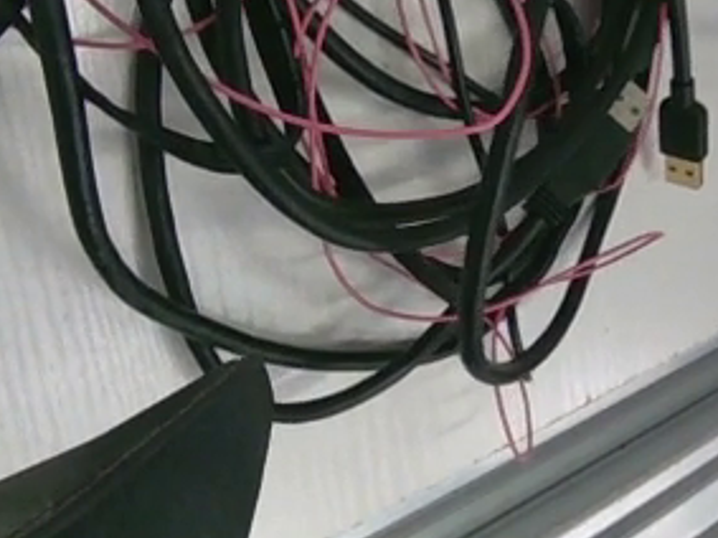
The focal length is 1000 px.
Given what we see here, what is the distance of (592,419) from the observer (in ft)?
1.07

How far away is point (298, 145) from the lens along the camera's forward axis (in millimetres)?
222

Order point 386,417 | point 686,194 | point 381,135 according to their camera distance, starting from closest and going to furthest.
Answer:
point 381,135, point 386,417, point 686,194

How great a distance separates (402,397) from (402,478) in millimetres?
25

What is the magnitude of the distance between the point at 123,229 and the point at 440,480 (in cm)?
12.4

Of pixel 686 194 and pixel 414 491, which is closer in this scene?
pixel 414 491

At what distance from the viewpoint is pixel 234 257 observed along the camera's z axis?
24.1cm

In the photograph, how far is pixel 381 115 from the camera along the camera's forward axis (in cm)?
25.3

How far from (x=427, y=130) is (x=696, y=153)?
10.0 centimetres

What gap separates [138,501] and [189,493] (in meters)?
0.01

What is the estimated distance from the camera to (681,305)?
1.115 feet

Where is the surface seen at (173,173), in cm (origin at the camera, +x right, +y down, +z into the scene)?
(-4.2, -2.1, 22.8)

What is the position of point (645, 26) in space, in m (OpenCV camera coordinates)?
(0.078, -0.067, 0.267)

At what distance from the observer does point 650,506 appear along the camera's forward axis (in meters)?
0.35

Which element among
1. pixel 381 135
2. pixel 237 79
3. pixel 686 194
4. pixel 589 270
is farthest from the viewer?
pixel 686 194

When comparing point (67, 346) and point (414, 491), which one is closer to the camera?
point (67, 346)

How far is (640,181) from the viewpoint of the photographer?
1.034 ft

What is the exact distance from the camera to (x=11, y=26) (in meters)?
0.20

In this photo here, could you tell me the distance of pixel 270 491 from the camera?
10.28 inches

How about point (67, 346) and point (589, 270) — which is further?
point (589, 270)

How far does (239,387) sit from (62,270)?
0.10m

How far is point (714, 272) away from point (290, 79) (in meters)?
0.20

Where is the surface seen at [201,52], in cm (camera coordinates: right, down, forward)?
(-3.4, -4.6, 21.8)
